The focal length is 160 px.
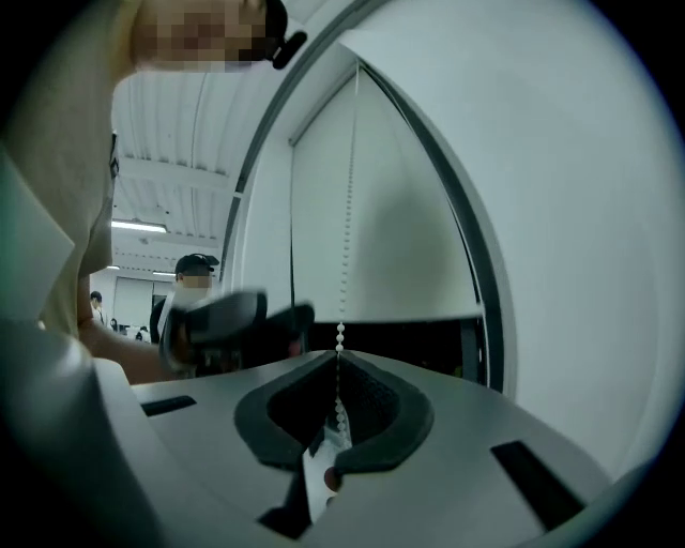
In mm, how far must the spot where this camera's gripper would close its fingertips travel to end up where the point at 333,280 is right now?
428

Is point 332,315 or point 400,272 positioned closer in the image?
point 400,272

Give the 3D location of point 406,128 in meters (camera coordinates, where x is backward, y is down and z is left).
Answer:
(-0.361, -0.420, -0.194)

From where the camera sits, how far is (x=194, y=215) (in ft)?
6.93

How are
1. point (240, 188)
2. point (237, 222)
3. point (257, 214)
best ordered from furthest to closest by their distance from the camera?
point (237, 222) > point (240, 188) > point (257, 214)

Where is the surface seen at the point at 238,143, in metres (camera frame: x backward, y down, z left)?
(-1.229, -1.314, 1.026)

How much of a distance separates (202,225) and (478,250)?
3612 millimetres

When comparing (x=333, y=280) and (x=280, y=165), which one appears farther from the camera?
(x=280, y=165)

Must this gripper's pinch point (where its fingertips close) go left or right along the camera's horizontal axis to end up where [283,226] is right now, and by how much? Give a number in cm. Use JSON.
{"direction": "left", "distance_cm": 31.5}

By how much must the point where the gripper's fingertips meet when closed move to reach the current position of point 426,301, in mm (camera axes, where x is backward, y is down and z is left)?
(-197, 4, -183)

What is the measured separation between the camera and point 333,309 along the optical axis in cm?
51.7

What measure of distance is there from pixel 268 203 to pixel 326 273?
61.3cm

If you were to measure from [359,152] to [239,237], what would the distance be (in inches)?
62.43

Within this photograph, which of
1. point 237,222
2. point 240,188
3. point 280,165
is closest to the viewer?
point 280,165

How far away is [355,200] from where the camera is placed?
49.1 centimetres

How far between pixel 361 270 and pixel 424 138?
1.300 feet

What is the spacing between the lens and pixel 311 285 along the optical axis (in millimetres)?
634

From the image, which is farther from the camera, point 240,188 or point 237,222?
point 237,222

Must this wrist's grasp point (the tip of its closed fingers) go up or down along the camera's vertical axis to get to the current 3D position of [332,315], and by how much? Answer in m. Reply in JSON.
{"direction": "down", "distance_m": 0.084}

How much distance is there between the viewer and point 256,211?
2.615 feet

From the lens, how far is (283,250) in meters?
0.85

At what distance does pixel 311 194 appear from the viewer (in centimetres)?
73.4

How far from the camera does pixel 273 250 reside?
0.81m

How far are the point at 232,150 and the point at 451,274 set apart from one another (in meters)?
2.12

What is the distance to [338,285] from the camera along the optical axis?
51.1 cm

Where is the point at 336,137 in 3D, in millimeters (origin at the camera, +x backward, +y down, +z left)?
(-635, -640, 13)

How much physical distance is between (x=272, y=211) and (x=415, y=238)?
2.661ft
